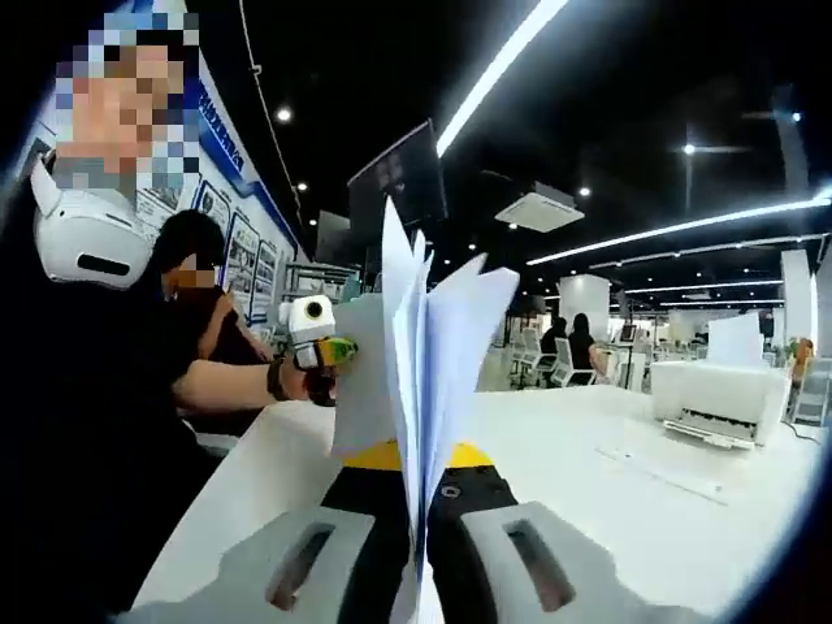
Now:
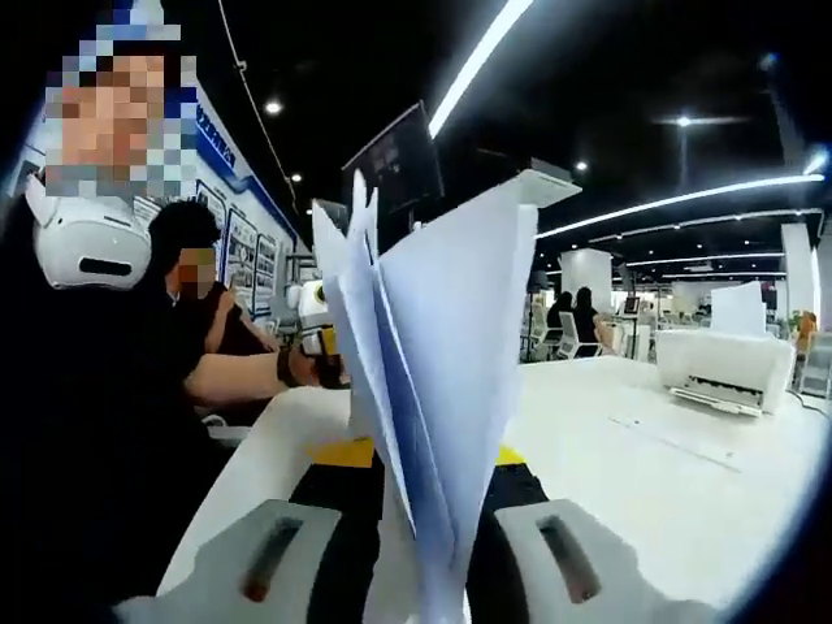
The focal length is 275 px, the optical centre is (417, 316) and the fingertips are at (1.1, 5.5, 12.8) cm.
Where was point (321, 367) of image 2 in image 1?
[312, 381]
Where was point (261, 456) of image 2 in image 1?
[250, 467]
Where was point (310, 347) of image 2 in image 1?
[305, 360]
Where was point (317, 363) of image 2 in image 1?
[308, 377]
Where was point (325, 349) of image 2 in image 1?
[322, 362]
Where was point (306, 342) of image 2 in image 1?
[301, 355]
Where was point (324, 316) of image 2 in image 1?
[320, 334]
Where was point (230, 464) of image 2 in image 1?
[219, 472]
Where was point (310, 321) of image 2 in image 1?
[302, 336]
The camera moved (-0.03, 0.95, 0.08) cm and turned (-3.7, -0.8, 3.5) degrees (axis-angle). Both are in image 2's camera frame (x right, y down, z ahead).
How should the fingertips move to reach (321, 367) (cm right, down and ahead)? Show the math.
Same point in image 1: (312, 381)
Lens distortion: small
With the camera's turn undone = (312, 381) rotated by (3.7, 0.8, -3.5) degrees = (321, 368)
Parallax in y = 368 - 367 = 1 px, too small to triangulate
Depth ≈ 34.9 cm
Right of the camera ≈ -12.8 cm
Down from the camera ≈ 6.9 cm
From the fingertips = (right, down, depth) - fingertips = (-12.8, 6.9, 34.9) - (1.1, 5.5, 12.8) = (-13.9, 1.4, 22.1) cm
Would the fingertips close on that exact spot? no
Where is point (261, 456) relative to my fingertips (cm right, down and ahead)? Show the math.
Same point in image 1: (250, 467)
Lens distortion: too large to triangulate
Depth ≈ 25.7 cm
Right of the camera ≈ -18.5 cm
Down from the camera ≈ 16.8 cm
From the fingertips = (right, down, depth) - fingertips = (-18.5, 16.8, 25.7) - (1.1, 5.5, 12.8) = (-19.6, 11.3, 12.9) cm
Would the fingertips close on that exact spot? no
